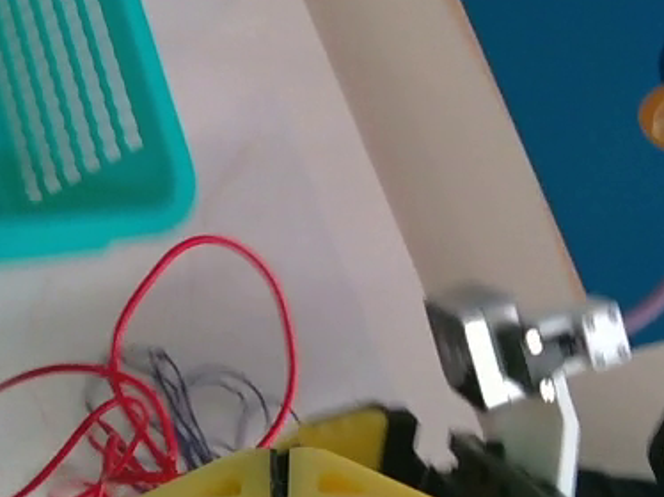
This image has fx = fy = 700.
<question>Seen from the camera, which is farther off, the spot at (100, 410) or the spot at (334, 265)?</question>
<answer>That would be the spot at (334, 265).</answer>
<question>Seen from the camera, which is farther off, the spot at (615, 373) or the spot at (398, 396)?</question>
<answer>That would be the spot at (615, 373).</answer>
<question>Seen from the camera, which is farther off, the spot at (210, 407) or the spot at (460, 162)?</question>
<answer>That would be the spot at (460, 162).</answer>
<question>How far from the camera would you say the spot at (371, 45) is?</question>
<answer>Approximately 77.3 cm.</answer>
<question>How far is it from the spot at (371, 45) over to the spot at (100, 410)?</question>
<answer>About 54.2 cm.</answer>
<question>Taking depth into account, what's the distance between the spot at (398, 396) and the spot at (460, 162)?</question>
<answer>~26.8 cm</answer>
